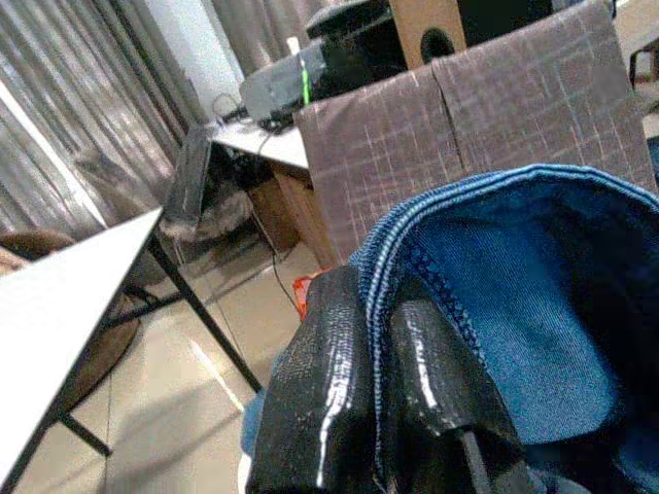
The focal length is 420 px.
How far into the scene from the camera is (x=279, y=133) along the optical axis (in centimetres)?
111.8

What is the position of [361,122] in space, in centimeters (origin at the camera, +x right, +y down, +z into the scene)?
(3.3, -13.8, 46.5)

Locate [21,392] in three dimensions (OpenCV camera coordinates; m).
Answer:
(-0.362, 0.169, 0.486)

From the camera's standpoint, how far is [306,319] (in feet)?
0.238

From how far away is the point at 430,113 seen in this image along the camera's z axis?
0.454m

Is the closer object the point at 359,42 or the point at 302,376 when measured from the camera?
the point at 302,376

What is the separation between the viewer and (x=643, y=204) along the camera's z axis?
9.9cm

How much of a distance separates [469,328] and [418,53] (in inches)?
36.74

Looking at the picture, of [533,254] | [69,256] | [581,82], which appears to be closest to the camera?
[533,254]

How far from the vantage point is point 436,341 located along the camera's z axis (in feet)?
0.213

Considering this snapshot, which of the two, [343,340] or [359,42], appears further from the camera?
[359,42]

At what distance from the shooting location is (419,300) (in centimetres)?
7.3

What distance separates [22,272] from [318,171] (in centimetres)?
77.1

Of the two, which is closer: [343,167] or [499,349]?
[499,349]

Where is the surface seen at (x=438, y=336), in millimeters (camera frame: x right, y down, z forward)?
(17, 14, 66)

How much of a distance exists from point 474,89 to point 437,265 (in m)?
0.393

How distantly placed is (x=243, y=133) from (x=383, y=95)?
37.06 inches

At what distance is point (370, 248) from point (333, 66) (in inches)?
45.82

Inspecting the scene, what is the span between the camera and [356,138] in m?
0.468

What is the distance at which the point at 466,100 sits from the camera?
444mm

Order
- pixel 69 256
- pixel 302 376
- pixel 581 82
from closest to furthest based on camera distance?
pixel 302 376 < pixel 581 82 < pixel 69 256

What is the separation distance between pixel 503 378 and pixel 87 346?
1.962 feet

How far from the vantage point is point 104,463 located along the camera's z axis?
1191 millimetres
